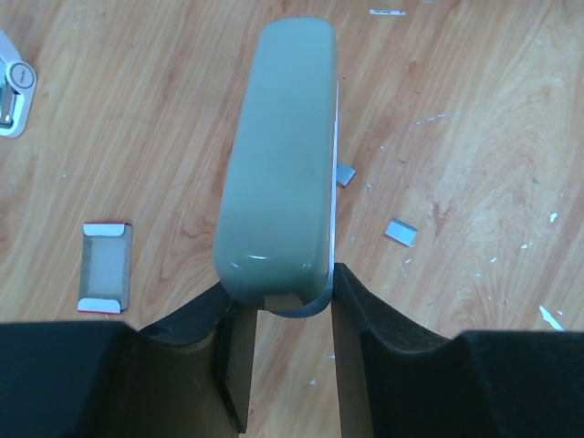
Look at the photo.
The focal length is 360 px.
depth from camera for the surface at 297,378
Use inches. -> 9.9 inches
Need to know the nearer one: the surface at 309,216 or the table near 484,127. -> the surface at 309,216
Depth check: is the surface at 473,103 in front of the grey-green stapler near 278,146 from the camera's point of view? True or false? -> false
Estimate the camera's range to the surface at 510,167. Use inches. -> 9.4 inches
